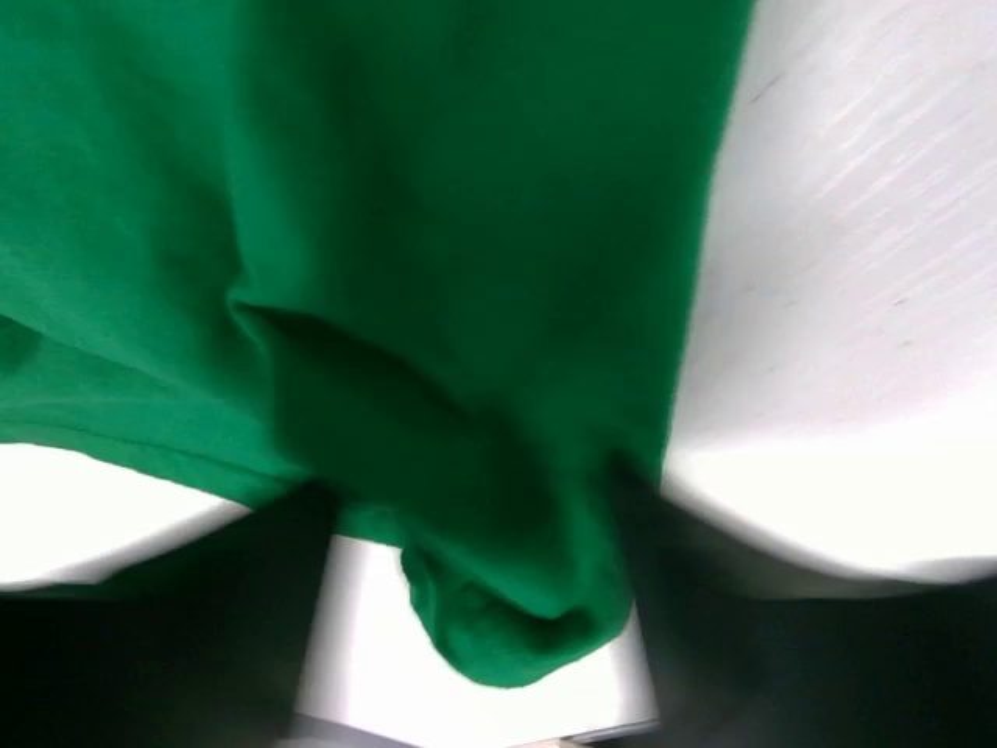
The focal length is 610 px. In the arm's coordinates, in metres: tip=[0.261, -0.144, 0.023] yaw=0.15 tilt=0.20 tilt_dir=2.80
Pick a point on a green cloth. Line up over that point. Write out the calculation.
Green cloth: at (368, 245)
Going straight down, the gripper lands at: (479, 449)
Gap right in the image ≈ -0.018 m
Gap up in the image ≈ 0.057 m
Image right, in the arm's axes = (cos(yaw), sin(yaw)) = (cos(0.15), sin(0.15)) = (0.989, 0.149)
Image up, in the arm's axes = (-sin(yaw), cos(yaw)) = (-0.149, 0.989)
Move = gap right · image right + gap up · image up = -0.018 · (0.989, 0.149) + 0.057 · (-0.149, 0.989) = (-0.026, 0.054) m
Target = tip + move = (0.261, -0.144) + (-0.026, 0.054) = (0.235, -0.090) m
Distance to move = √((-0.026)² + 0.054²) = 0.060 m
Lined up before moving (within 0.02 m)? 0.060 ≥ 0.02, so no
